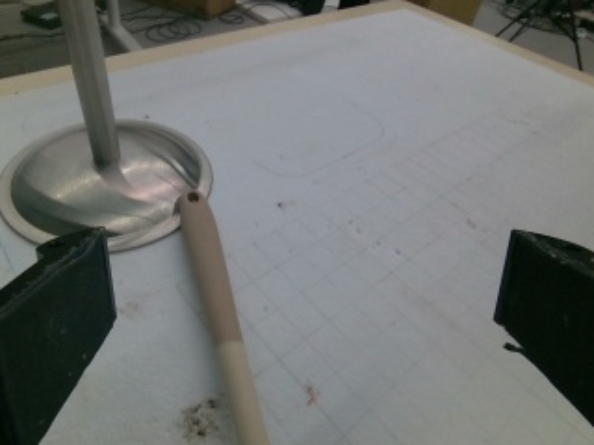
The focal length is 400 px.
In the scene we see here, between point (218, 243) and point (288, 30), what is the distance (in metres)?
0.403

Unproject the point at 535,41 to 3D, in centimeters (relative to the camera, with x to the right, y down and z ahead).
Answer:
(148.3, -113.2, 263.1)

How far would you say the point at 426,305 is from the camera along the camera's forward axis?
25.5cm

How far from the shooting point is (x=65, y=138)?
0.299m

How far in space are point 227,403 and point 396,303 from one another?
11.8 cm

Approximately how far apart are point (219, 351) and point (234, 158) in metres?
0.175

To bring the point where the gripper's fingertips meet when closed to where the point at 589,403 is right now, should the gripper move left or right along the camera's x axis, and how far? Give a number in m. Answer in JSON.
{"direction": "right", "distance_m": 0.050}

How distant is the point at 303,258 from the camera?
0.265 m

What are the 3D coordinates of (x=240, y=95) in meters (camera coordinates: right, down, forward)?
(-0.057, -0.127, 0.400)

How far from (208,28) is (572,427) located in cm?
231.2

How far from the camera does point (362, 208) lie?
12.14 inches

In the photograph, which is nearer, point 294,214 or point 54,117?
point 294,214

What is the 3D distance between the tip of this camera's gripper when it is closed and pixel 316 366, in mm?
122

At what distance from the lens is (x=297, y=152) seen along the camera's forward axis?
0.346m

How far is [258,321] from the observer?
0.227 meters

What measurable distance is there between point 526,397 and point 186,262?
0.668 ft

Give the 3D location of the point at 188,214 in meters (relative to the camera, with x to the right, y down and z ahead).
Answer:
(-0.070, -0.005, 0.256)

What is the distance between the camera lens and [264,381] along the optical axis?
0.204m

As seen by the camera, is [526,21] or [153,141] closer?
[153,141]

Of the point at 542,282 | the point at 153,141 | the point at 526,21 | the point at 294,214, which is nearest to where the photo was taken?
the point at 542,282

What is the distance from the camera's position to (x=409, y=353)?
0.753ft

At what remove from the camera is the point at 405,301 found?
0.255m

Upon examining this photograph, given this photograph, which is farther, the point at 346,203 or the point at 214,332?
the point at 346,203

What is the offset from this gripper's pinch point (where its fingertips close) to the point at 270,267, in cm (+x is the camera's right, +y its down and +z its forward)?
(-1.8, 2.1, 14.1)

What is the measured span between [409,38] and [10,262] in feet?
1.846

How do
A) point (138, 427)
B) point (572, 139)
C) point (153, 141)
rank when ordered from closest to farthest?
point (138, 427) → point (153, 141) → point (572, 139)

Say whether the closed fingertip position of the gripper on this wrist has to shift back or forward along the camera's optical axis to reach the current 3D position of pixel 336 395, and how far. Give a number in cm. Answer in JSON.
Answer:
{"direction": "forward", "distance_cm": 9.2}
